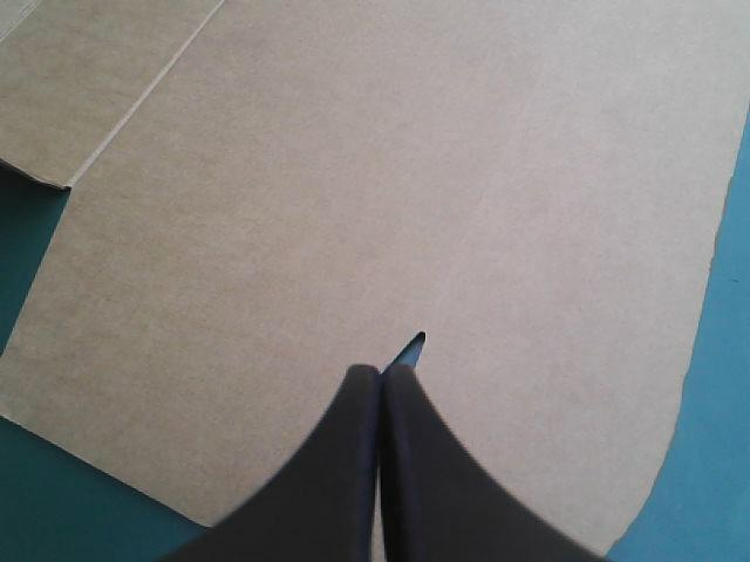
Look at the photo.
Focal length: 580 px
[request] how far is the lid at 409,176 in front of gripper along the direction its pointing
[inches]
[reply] ~6.4in.
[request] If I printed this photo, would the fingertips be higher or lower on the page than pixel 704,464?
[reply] Higher.
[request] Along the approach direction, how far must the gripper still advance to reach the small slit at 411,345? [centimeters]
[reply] ~10.3cm.
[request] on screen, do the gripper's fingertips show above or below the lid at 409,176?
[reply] Below.
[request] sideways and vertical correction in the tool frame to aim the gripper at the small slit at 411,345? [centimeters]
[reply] 1.4cm right, then 4.5cm down.
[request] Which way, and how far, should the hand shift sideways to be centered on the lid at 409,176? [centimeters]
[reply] 1.5cm right.
